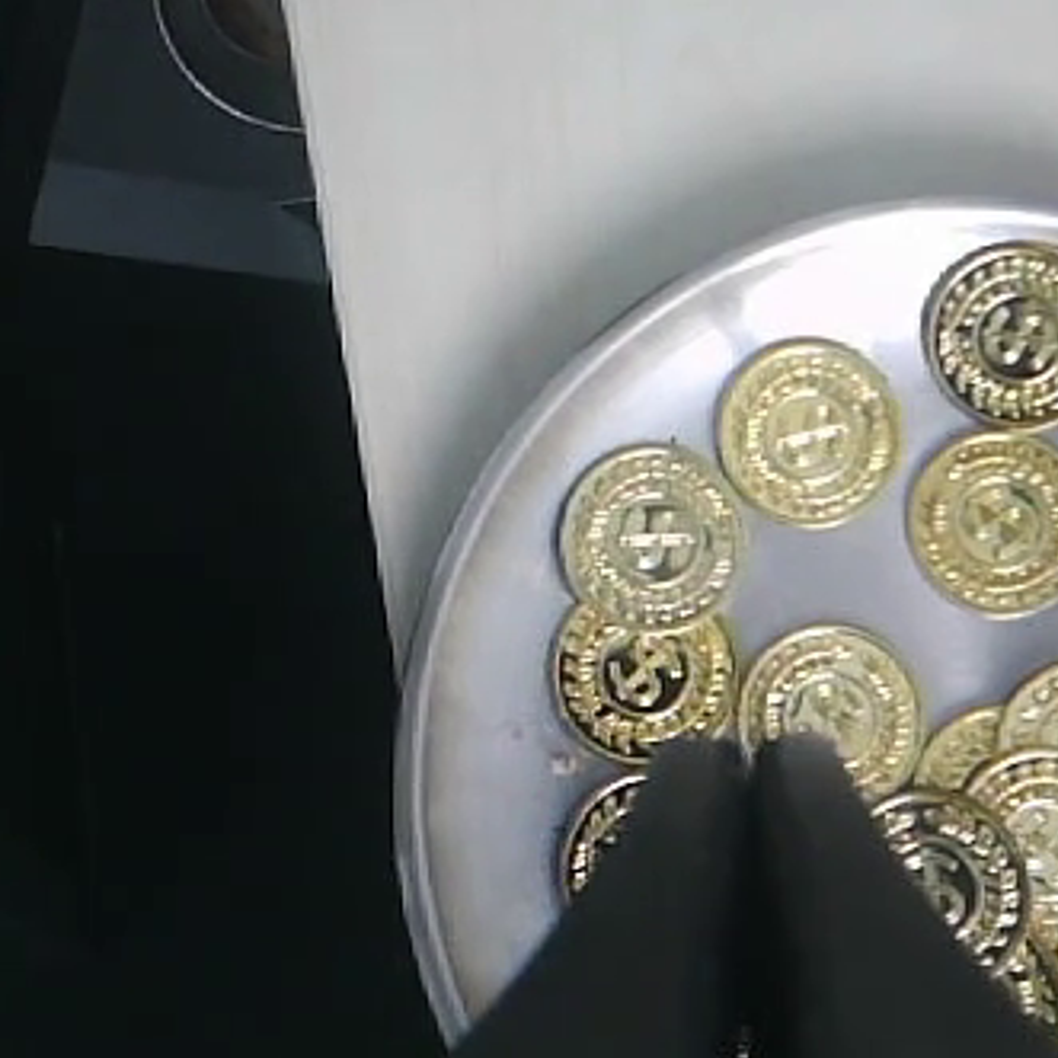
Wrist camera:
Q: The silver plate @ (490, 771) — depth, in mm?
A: around 281mm
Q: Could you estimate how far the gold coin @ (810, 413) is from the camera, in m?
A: around 0.295m
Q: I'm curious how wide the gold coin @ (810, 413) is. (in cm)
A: around 3.4cm
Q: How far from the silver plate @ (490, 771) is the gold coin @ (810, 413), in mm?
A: around 87mm
